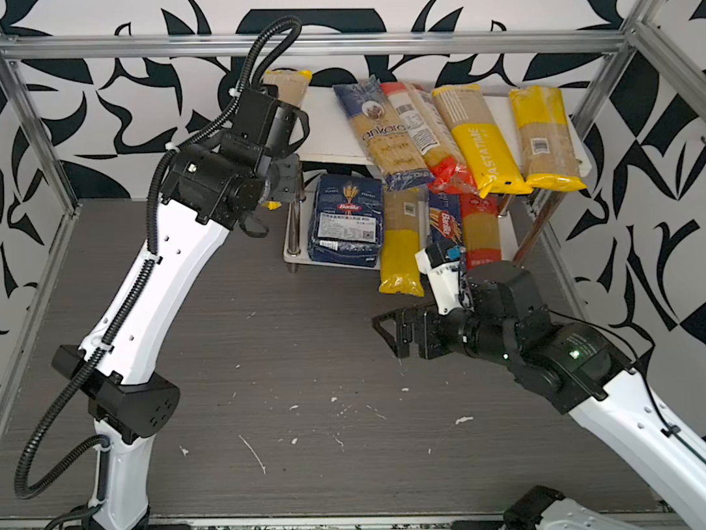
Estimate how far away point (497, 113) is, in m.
0.898
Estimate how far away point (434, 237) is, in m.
1.037
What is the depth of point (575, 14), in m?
0.928
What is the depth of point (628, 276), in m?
0.959
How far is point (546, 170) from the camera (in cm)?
75.7
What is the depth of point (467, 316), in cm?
60.8
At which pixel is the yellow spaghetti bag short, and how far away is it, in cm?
(548, 158), 77.1 cm
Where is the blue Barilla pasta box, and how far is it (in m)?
(346, 225), 1.017 m
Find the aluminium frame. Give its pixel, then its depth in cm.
(621, 42), 93.8 cm
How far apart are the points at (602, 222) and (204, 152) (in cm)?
90.4
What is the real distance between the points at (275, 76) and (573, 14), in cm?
58.6
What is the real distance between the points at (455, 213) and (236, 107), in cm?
69.8
